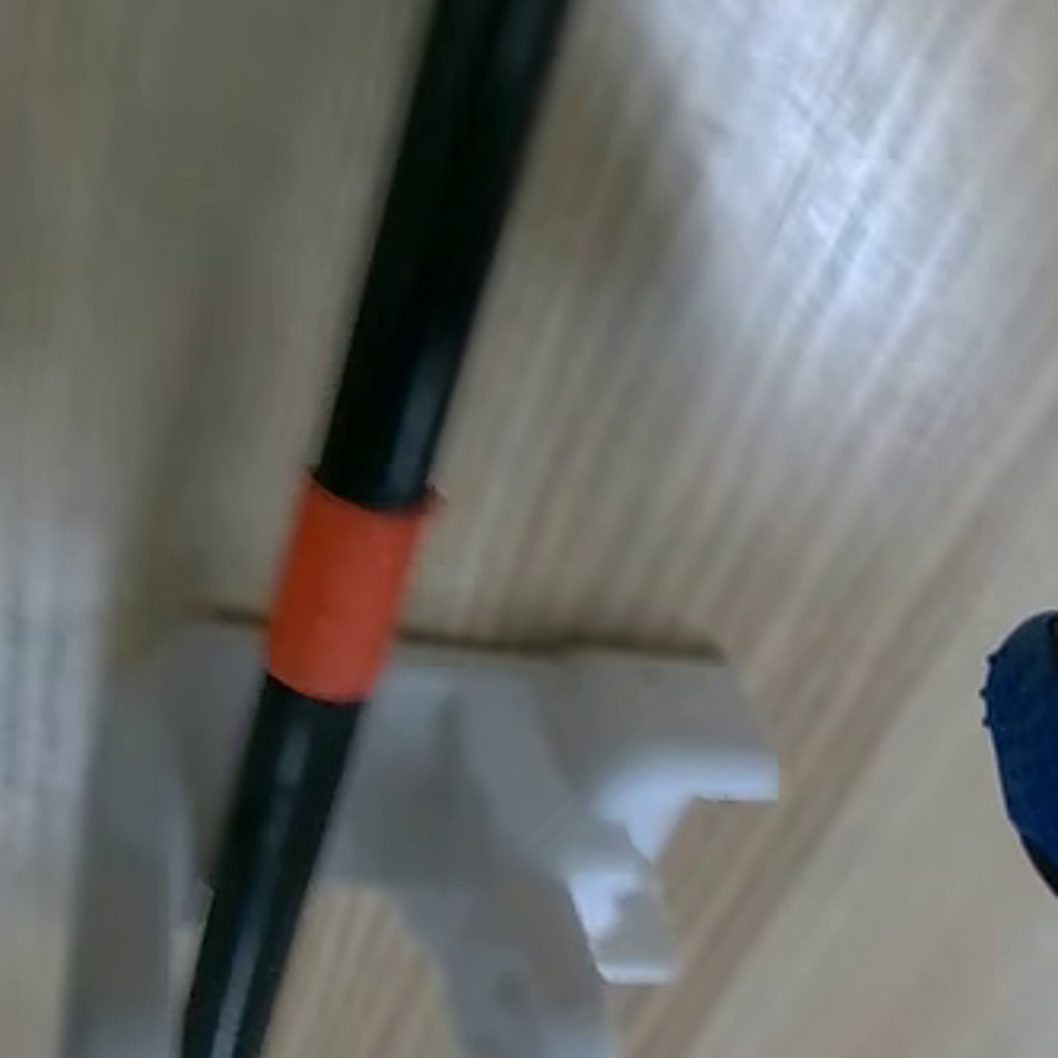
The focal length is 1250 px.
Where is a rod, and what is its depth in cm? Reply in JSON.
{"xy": [433, 265], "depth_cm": 10.1}
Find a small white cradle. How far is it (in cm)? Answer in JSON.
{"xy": [500, 888], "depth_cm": 14.5}
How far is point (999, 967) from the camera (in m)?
0.25
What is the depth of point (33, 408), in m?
0.13
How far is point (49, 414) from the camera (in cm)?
13.4
